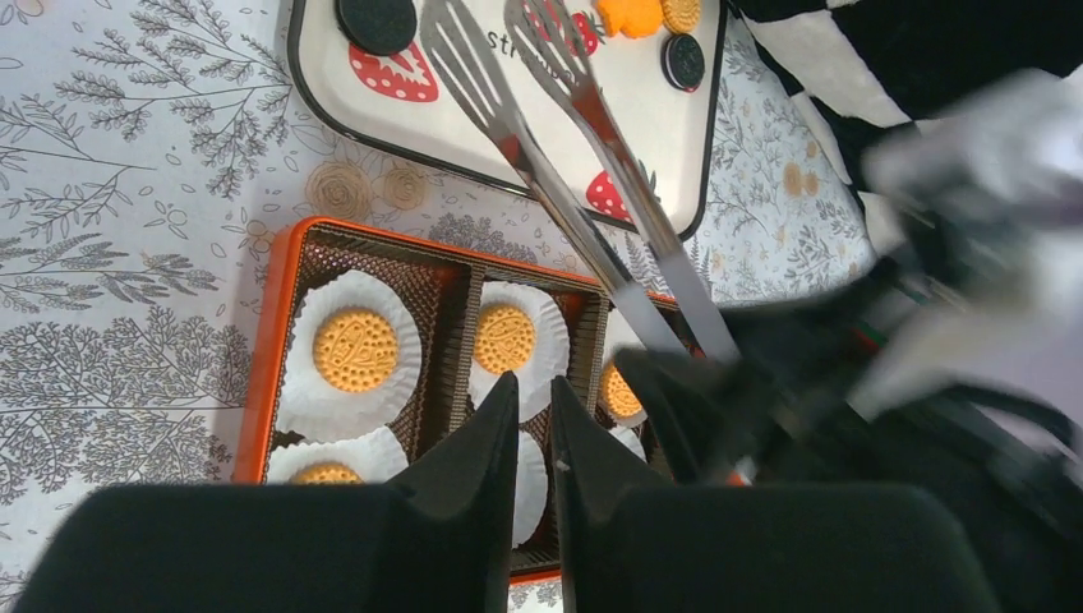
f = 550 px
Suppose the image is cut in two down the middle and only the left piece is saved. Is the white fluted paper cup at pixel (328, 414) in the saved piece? yes
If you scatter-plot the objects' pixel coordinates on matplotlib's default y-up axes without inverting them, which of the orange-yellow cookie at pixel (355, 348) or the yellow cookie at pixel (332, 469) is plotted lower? the orange-yellow cookie
